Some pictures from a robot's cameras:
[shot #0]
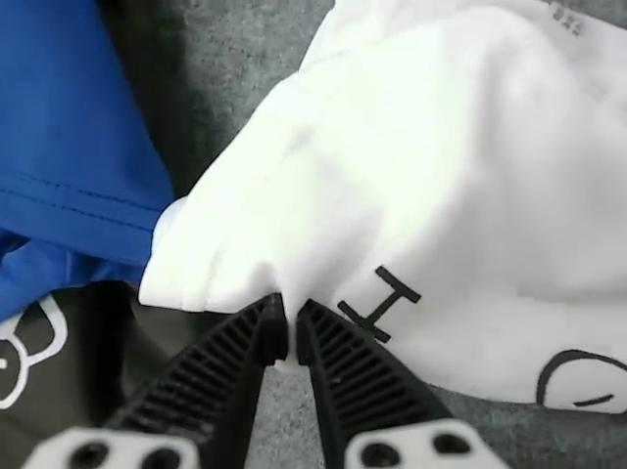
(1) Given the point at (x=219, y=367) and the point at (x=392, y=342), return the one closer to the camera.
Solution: the point at (x=219, y=367)
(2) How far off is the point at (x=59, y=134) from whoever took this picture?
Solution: 12.5 centimetres
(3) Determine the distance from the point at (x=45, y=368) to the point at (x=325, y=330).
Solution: 9.9 centimetres
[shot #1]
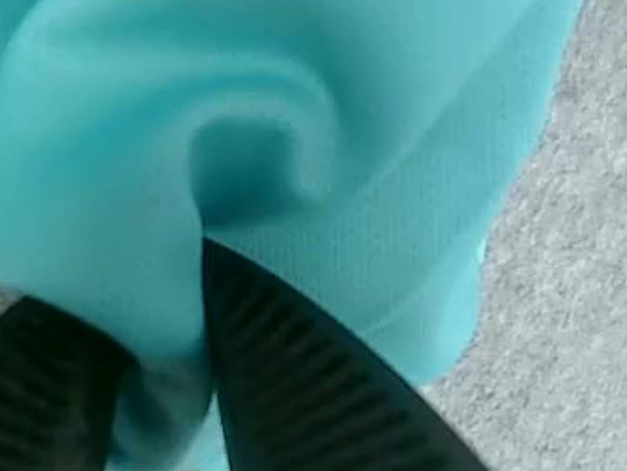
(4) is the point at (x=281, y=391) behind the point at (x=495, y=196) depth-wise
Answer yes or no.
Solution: no
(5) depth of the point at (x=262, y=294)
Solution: 11.8 centimetres
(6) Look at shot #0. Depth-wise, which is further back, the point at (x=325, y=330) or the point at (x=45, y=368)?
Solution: the point at (x=45, y=368)
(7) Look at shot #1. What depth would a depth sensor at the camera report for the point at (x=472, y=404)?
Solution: 21.1 centimetres
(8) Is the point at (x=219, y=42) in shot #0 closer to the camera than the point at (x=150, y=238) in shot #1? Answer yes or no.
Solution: no
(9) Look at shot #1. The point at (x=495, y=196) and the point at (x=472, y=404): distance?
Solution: 7.5 centimetres
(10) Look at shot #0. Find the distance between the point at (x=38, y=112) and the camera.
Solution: 12.5 centimetres
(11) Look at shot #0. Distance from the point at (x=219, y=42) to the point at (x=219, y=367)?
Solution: 12.7 centimetres
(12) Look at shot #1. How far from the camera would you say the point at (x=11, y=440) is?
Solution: 9.1 centimetres
